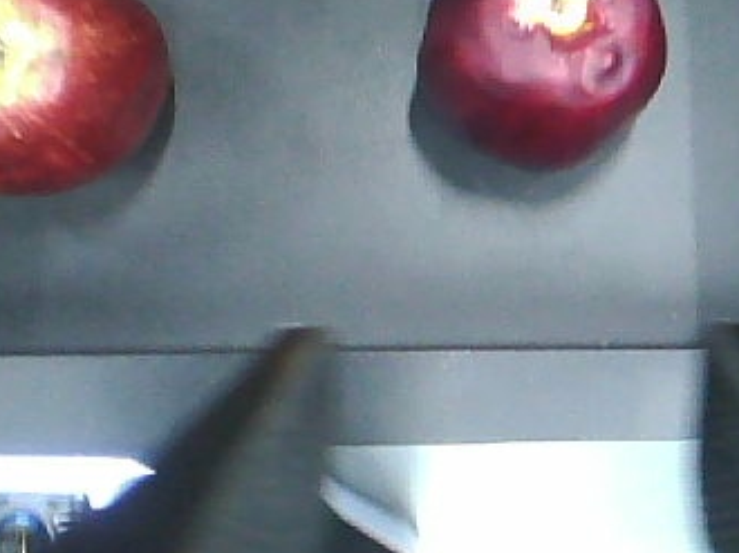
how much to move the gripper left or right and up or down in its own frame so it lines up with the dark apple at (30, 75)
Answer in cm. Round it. Left 13 cm / down 2 cm.
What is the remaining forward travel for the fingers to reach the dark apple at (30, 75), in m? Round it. 0.18 m.
